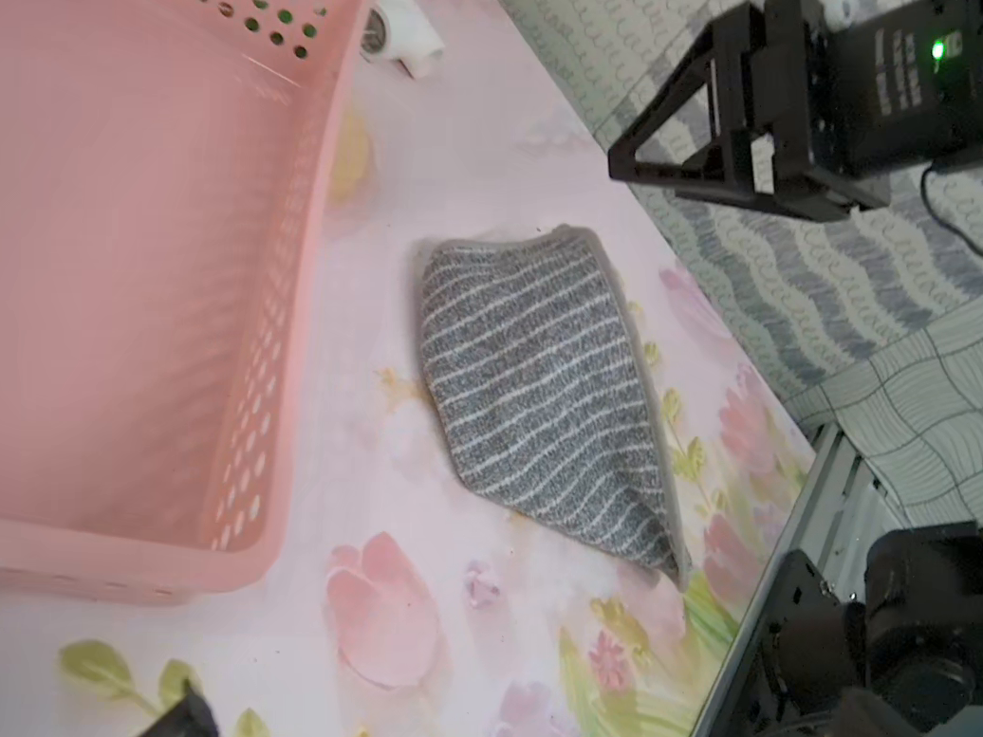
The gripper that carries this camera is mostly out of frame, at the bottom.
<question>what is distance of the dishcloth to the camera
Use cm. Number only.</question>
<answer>39.5</answer>
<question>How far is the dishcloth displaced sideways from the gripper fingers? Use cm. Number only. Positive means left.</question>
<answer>-0.4</answer>
